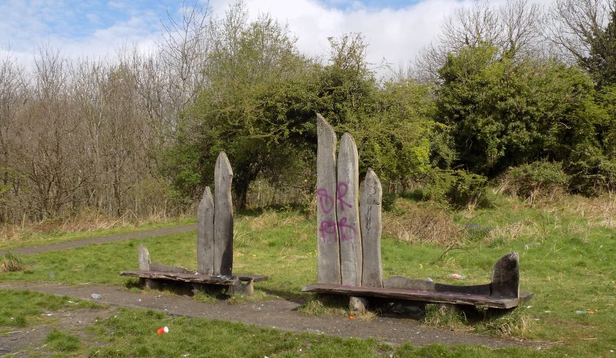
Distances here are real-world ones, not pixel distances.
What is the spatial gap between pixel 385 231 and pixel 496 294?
8.27 metres

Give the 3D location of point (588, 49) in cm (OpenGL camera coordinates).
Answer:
(1437, 662, -2698)

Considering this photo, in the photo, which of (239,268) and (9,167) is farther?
(9,167)

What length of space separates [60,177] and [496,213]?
17.4m

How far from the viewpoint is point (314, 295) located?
787 centimetres

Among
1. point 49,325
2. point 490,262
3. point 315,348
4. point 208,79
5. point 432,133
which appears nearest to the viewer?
point 315,348

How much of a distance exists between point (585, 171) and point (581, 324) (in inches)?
618

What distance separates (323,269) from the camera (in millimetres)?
7895

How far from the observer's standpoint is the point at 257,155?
23984mm

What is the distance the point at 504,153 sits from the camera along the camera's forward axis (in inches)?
807

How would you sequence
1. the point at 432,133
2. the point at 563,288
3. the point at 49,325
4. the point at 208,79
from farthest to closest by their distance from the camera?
the point at 208,79 → the point at 432,133 → the point at 563,288 → the point at 49,325

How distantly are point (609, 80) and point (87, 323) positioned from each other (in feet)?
77.4

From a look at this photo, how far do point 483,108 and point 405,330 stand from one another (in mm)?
15562

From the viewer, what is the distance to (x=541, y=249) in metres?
12.0

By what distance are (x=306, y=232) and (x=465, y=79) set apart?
10058mm

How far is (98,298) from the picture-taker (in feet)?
28.5

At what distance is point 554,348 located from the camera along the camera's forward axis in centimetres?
563

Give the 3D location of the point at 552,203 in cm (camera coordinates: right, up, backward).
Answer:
(862, -86, -1856)

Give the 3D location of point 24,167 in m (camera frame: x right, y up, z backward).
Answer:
(-11.71, 0.48, -21.75)

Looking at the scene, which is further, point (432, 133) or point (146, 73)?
point (146, 73)

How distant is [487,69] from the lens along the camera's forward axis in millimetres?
20641

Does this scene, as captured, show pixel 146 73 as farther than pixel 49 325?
Yes

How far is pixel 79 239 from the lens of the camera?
16.1m
